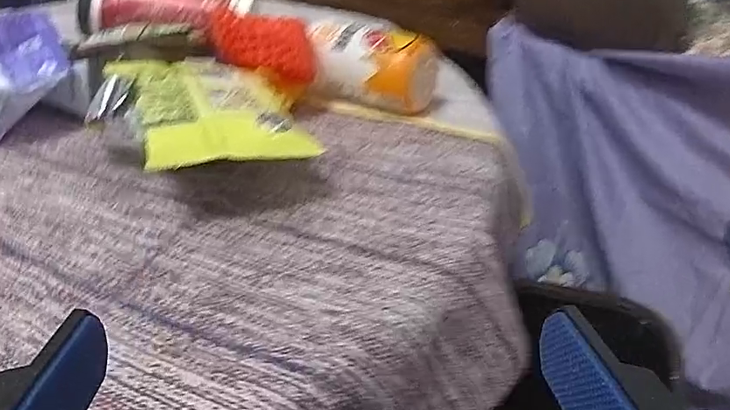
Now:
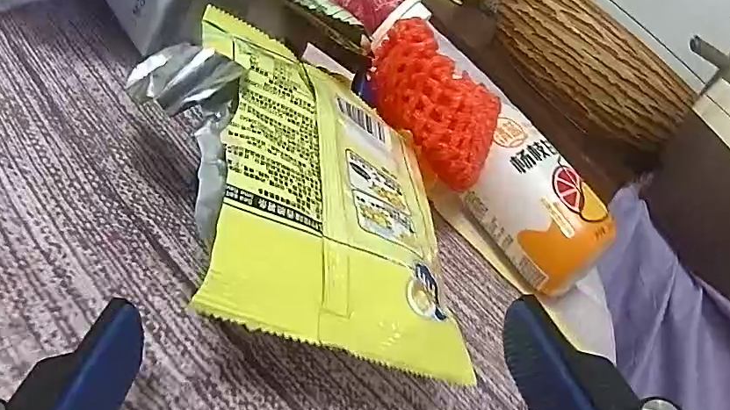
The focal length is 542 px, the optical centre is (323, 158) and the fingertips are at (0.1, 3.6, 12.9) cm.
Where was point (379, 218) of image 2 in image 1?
[233, 104]
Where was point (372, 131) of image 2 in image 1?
[223, 75]
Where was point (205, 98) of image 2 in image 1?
[122, 102]
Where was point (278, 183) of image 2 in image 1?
[169, 112]
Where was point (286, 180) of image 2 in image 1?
[173, 109]
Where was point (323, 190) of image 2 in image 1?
[195, 105]
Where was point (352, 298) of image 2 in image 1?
[223, 137]
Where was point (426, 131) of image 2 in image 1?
[261, 59]
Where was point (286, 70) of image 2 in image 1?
[160, 70]
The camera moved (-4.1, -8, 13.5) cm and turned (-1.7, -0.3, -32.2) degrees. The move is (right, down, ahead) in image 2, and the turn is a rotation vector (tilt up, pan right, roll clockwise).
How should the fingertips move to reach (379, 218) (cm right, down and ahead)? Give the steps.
Same point in image 1: (233, 104)
Lens distortion: small
Corrected for the turn = (233, 104) rotated by (1.7, 0.3, 32.2) degrees = (283, 49)
Parallax in y = 49 - 218 = -169 px
Pixels from centre = 49 - 158 = -109 px
Depth = (focal length * move down - pixels from centre * move ahead) / parallax = (542 * (-8) - (-109) * 13.5) / (-169) = (-4336 - (-1471.5)) / (-169) = -2864.5 / (-169) = 16.9 cm
Right of the camera = (x - centre x) * depth / focal length = (379 - 323) * 16.9 / 542 = 1.7 cm
Down from the camera = (y - centre y) * depth / focal length = (218 - 158) * 16.9 / 542 = 1.9 cm
Offset = (right, down, depth) - fingertips = (1.7, 1.9, 16.9) - (0.1, 3.6, 12.9) = (1.6, -1.7, 4.0) cm
If I closed now, would that point be between the fingertips? no
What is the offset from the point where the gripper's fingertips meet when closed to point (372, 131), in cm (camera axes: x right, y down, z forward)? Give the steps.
Same point in image 1: (223, 75)
Lens distortion: small
Corrected for the turn = (223, 75) rotated by (1.7, 0.3, 32.2) degrees = (290, 19)
Parallax in y = 19 - 131 = -112 px
Pixels from centre = 19 - 158 = -139 px
Depth = (focal length * move down - pixels from centre * move ahead) / parallax = (542 * (-8) - (-139) * 13.5) / (-112) = (-4336 - (-1876.5)) / (-112) = -2459.5 / (-112) = 22.0 cm
Right of the camera = (x - centre x) * depth / focal length = (372 - 323) * 22.0 / 542 = 2.0 cm
Down from the camera = (y - centre y) * depth / focal length = (131 - 158) * 22.0 / 542 = -1.1 cm
Offset = (right, down, depth) - fingertips = (2.0, -1.1, 22.0) - (0.1, 3.6, 12.9) = (1.9, -4.7, 9.1) cm
If I closed now, would that point be between the fingertips? no
